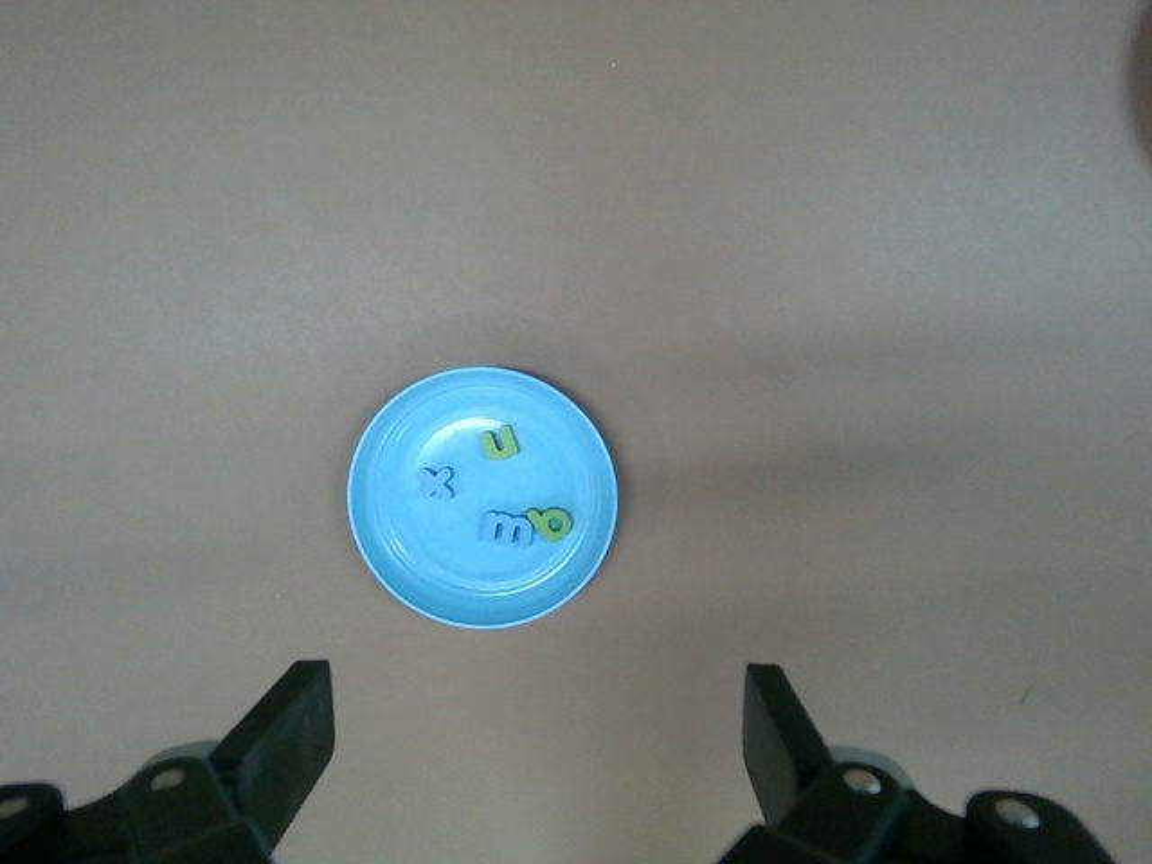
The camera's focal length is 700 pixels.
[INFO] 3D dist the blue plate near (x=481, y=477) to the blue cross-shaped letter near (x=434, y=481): 4 cm
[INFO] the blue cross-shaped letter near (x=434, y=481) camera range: 53 cm
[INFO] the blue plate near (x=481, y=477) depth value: 54 cm
